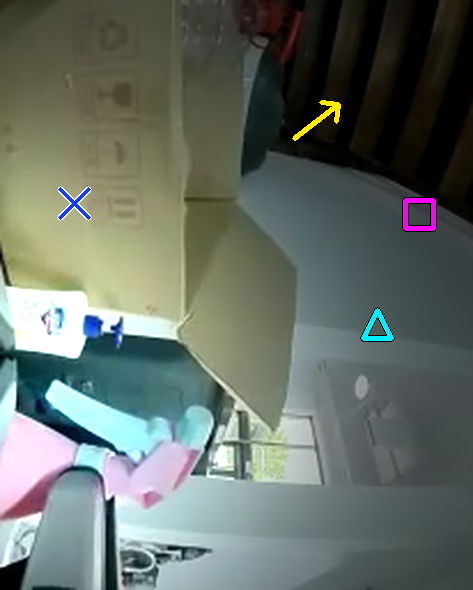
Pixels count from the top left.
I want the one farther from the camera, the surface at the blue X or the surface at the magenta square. The surface at the magenta square.
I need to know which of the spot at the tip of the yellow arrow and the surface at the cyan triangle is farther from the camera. The spot at the tip of the yellow arrow.
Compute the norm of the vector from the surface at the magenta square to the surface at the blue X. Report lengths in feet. 6.2 ft.
